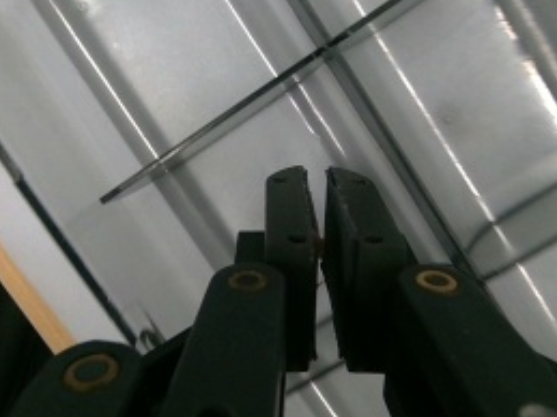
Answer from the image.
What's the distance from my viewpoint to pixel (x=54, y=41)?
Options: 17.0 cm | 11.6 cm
11.6 cm
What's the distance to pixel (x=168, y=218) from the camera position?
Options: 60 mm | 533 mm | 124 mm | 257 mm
124 mm
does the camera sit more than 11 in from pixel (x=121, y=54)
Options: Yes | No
No
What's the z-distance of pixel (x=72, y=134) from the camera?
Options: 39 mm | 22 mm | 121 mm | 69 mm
121 mm
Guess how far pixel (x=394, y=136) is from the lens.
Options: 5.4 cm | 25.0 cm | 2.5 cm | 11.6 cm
11.6 cm
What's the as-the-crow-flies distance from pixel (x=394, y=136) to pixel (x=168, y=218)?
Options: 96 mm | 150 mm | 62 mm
62 mm
